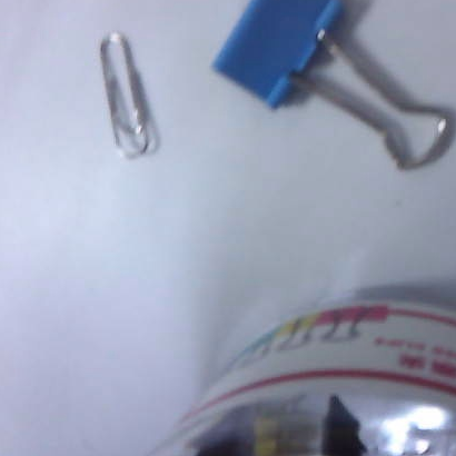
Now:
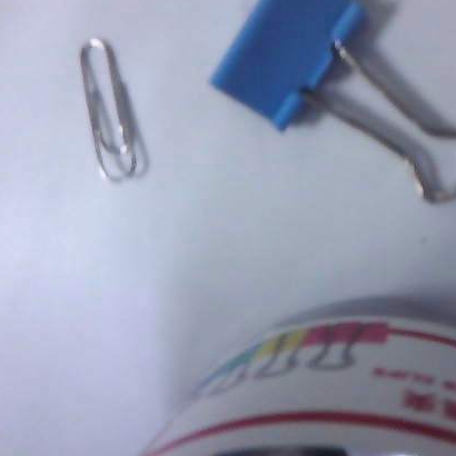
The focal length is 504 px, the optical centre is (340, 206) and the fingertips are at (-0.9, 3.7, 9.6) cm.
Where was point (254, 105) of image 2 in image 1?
[250, 86]
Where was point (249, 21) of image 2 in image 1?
[245, 15]
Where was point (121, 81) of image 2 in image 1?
[136, 71]
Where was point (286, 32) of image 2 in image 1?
[277, 24]
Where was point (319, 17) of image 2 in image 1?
[305, 11]
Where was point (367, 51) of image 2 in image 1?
[347, 40]
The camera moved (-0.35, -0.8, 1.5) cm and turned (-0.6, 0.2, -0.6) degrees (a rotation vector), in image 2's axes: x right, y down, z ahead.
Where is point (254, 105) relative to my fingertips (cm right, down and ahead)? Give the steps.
In image 1: (250, 86)
Lens distortion: small
Without the rotation = (250, 86) rotated by (0.6, -0.2, 0.6) degrees = (249, 79)
Parallax in y = 79 − 105 = -26 px
Pixels from centre = 79 − 206 = -127 px
Depth = (focal length × move down − pixels from centre × move ahead) ÷ parallax = (504 × (-0.8) − (-127) × 1.5) ÷ (-26) = (-403.2 − (-190.5)) ÷ (-26) = -212.7 ÷ (-26) = 8.2 cm
Right of the camera = (x − centre x) × depth ÷ focal length = (254 − 340) × 8.2 ÷ 504 = -1.4 cm
Down from the camera = (y − centre y) × depth ÷ focal length = (105 − 206) × 8.2 ÷ 504 = -1.6 cm
Offset = (right, down, depth) − fingertips = (-1.4, -1.6, 8.2) − (-0.9, 3.7, 9.6) = (-0.5, -5.3, -1.4) cm
Between the fingers? no
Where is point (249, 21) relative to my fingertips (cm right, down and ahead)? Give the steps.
In image 1: (245, 15)
Lens distortion: small
Without the rotation = (245, 15) rotated by (0.6, -0.2, 0.6) degrees = (245, 8)
Parallax in y = 8 − 21 = -13 px
Pixels from centre = 8 − 206 = -198 px
Depth = (focal length × move down − pixels from centre × move ahead) ÷ parallax = (504 × (-0.8) − (-198) × 1.5) ÷ (-13) = (-403.2 − (-297)) ÷ (-13) = -106.2 ÷ (-13) = 8.2 cm
Right of the camera = (x − centre x) × depth ÷ focal length = (249 − 340) × 8.2 ÷ 504 = -1.5 cm
Down from the camera = (y − centre y) × depth ÷ focal length = (21 − 206) × 8.2 ÷ 504 = -3.0 cm
Offset = (right, down, depth) − fingertips = (-1.5, -3.0, 8.2) − (-0.9, 3.7, 9.6) = (-0.6, -6.7, -1.4) cm
Between the fingers? no
